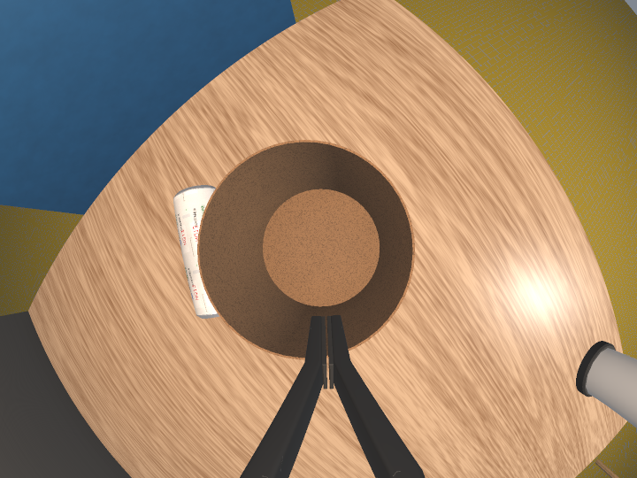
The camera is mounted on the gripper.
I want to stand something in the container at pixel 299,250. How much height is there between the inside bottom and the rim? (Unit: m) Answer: 0.137
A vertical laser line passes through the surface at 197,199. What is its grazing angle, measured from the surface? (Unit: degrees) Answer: 61
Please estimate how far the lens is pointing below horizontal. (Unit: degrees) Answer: 85
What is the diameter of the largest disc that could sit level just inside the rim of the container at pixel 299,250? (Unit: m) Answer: 0.128
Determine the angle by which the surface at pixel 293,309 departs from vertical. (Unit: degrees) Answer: 1
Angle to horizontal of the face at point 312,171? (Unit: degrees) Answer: 89
